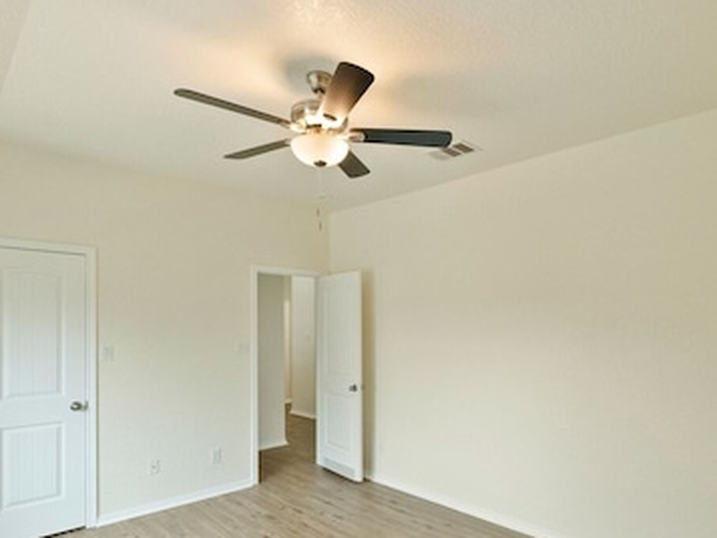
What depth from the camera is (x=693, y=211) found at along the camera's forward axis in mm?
2641

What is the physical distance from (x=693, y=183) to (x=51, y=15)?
3204 millimetres

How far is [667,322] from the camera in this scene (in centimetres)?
268

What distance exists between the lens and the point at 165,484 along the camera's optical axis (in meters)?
4.03

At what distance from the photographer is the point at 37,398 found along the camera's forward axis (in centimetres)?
360

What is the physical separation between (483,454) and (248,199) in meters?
3.15

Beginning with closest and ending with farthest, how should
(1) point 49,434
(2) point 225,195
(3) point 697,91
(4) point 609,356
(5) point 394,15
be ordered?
1. (5) point 394,15
2. (3) point 697,91
3. (4) point 609,356
4. (1) point 49,434
5. (2) point 225,195

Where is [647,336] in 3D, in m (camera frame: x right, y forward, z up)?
(1.80, 2.75, -0.43)

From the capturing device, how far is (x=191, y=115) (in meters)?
3.06

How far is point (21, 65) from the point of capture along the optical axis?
8.50 ft

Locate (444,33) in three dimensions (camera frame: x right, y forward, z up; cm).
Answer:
(38, 207, 94)

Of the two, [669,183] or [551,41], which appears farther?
[669,183]

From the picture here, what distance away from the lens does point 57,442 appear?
3.64m

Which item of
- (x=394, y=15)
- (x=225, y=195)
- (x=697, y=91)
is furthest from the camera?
(x=225, y=195)

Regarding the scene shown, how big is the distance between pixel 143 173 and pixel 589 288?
11.8 feet

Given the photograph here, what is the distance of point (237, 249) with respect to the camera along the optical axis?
4667mm

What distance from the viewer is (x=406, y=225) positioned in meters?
4.49

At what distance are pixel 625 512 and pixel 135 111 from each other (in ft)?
12.6

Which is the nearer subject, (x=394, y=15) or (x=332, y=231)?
(x=394, y=15)

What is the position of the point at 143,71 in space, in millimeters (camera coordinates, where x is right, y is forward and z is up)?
(-996, 2551, 912)

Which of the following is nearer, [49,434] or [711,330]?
[711,330]

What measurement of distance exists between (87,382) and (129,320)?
56 cm

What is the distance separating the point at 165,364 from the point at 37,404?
0.90m
